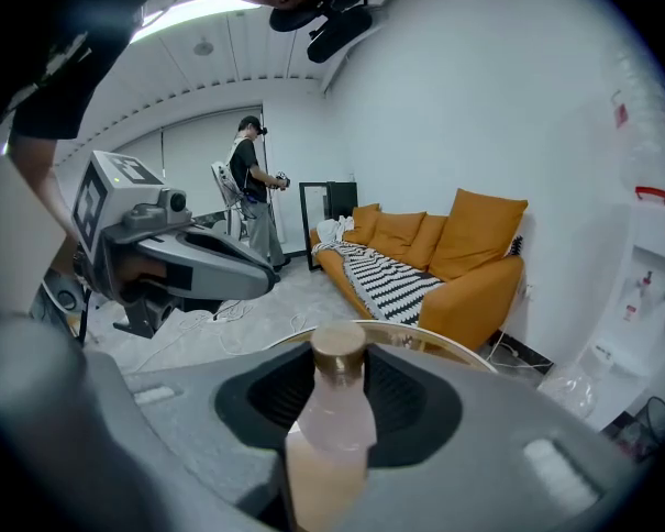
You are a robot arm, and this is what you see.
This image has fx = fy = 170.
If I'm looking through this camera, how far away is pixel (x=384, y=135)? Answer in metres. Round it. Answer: Its depth is about 1.36 metres.
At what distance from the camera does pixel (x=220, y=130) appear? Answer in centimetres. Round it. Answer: Close to 204 centimetres.
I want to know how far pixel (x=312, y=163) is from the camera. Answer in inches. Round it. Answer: The camera is 100 inches from pixel (x=312, y=163).
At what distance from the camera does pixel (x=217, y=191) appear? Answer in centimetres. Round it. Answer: Depth: 241 centimetres.
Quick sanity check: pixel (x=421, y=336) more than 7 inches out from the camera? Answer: Yes.
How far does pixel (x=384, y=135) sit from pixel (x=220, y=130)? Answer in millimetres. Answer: Looks like 2763 millimetres.
